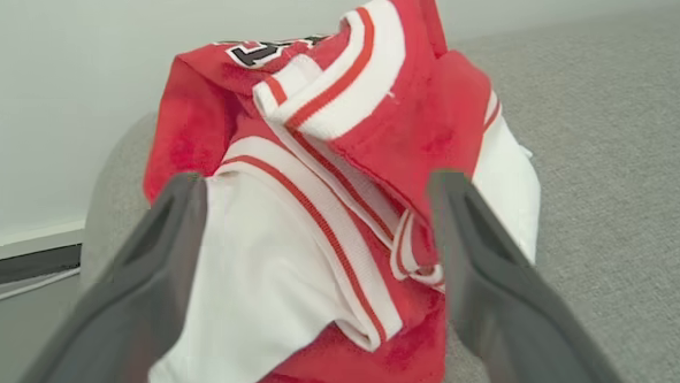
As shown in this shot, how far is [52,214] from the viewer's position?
609 mm

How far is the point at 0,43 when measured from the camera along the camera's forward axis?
47.4cm

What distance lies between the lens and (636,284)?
9.71 inches

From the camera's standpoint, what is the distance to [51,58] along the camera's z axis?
0.496m

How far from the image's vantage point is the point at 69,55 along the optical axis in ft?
1.638

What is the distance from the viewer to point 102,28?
1.616 ft

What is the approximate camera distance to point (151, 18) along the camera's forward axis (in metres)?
0.500

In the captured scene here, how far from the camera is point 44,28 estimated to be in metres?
0.477

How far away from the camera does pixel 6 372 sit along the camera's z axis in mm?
485
